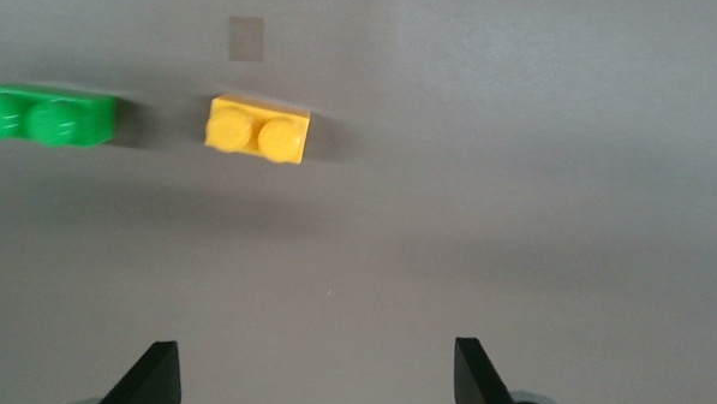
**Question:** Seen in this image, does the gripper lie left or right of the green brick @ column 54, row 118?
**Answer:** right

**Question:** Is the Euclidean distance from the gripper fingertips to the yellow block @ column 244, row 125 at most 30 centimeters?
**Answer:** Yes

